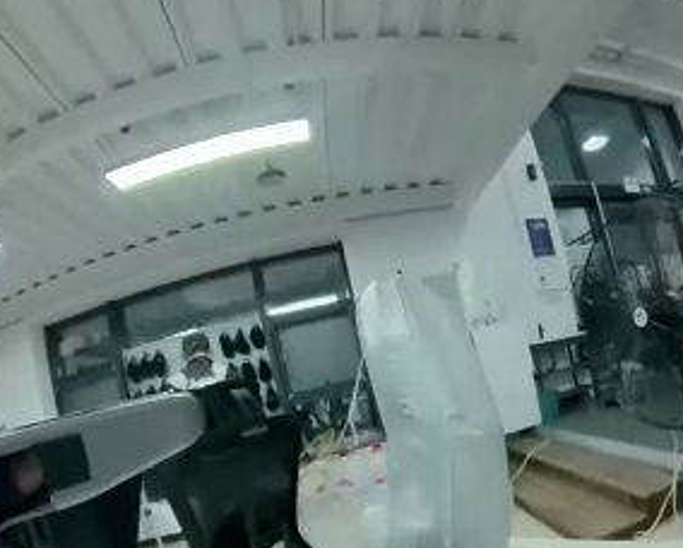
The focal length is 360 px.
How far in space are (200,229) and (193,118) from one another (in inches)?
59.79

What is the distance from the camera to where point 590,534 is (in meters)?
1.10

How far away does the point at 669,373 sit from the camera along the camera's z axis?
0.83 meters

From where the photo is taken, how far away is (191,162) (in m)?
2.19

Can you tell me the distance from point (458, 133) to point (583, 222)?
242.8 cm

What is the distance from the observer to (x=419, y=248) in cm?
371.2

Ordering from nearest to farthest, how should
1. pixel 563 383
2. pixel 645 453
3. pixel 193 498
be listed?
pixel 193 498
pixel 645 453
pixel 563 383

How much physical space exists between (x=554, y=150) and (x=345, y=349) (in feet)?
12.49

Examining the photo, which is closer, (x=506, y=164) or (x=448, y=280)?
(x=448, y=280)

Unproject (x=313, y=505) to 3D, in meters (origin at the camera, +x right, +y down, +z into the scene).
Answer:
(-0.344, 1.982, 2.802)

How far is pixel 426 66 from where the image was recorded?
2.02m

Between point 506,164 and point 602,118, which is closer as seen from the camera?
point 506,164

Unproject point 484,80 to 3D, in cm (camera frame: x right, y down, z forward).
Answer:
(88.0, -137.3, 237.1)

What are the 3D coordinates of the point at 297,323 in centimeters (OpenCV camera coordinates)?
(-46.2, 48.9, 380.9)

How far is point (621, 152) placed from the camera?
14.656 feet

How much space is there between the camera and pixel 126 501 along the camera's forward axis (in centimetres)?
16.8

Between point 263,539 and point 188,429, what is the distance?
1021 mm

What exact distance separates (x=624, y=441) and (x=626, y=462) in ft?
0.83

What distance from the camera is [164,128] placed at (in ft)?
7.95

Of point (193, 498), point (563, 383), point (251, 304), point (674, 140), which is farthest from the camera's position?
point (674, 140)

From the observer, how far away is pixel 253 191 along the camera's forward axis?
11.115ft

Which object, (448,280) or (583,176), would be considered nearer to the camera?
(448,280)

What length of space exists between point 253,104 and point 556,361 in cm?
341.2
